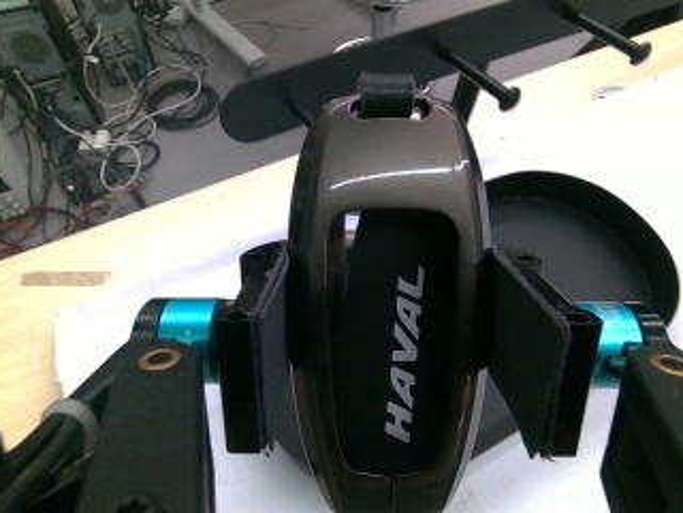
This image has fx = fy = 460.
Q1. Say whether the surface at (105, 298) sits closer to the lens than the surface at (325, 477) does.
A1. no

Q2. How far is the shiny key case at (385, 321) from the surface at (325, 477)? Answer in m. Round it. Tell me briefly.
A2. ~0.03 m

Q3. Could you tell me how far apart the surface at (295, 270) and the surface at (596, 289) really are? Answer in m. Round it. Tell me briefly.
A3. The distance is about 0.31 m.

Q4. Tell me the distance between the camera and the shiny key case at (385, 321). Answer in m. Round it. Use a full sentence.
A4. The camera is 0.08 m from the shiny key case at (385, 321).

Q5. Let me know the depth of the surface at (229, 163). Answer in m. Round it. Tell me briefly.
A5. 1.28 m or so.

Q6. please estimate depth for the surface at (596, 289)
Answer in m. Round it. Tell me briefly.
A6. It's 0.33 m away.

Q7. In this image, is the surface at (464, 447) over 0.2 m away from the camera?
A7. no

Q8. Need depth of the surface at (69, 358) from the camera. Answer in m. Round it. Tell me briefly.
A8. The camera is 0.30 m from the surface at (69, 358).

